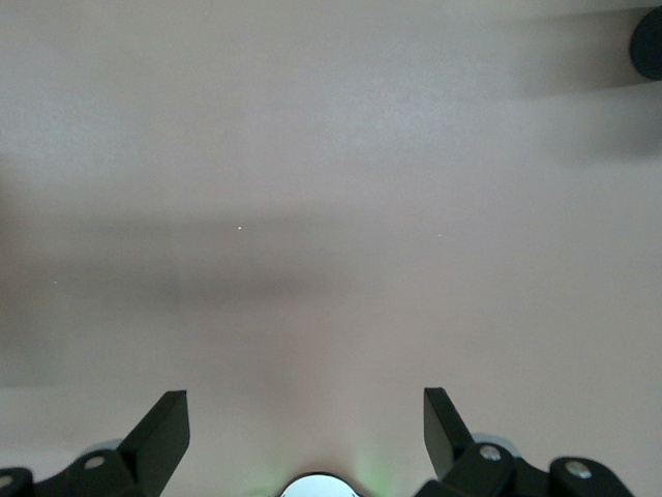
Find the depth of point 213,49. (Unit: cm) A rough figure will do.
55

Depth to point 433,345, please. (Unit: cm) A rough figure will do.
65

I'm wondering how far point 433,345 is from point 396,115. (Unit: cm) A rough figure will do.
37

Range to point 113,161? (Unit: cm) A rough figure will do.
59

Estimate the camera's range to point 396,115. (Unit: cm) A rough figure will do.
57

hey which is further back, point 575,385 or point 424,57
point 575,385

